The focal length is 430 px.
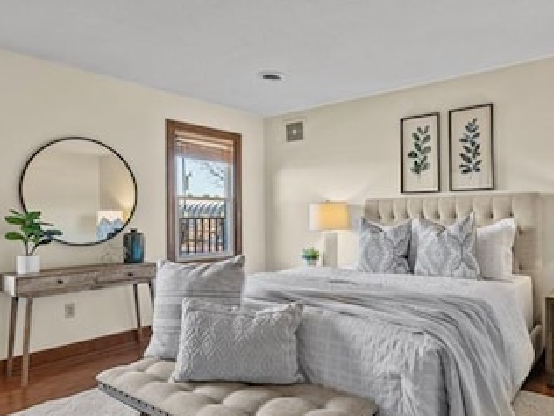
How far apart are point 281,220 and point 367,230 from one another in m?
1.86

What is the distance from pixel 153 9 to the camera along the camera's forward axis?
2783 millimetres

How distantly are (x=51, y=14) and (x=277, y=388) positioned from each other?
267 cm

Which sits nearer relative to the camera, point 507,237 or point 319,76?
point 507,237

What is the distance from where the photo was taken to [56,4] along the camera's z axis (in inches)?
109

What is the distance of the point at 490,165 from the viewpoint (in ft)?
11.8

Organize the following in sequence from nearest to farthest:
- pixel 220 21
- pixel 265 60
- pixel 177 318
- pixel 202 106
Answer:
pixel 177 318, pixel 220 21, pixel 265 60, pixel 202 106

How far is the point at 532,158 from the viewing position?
11.0 feet

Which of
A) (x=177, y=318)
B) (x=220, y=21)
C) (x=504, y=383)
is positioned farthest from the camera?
(x=220, y=21)

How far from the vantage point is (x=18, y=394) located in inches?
121

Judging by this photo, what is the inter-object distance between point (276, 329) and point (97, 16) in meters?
2.31

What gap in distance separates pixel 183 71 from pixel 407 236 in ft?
7.92

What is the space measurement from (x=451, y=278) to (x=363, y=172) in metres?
1.78

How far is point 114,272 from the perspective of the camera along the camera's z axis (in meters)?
3.76

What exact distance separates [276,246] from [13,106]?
3022 mm

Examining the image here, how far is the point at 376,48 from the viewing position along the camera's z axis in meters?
3.24

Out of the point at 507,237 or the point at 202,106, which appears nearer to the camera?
the point at 507,237

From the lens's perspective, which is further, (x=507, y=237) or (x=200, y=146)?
(x=200, y=146)

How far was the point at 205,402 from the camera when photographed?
171 centimetres

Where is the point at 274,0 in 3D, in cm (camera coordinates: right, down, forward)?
(1, -122, 260)

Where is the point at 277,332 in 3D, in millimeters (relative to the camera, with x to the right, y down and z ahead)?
(19, 567, 1923)

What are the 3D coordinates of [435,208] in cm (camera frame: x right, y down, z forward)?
(148, 1, 379)

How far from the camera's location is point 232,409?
1.64 m
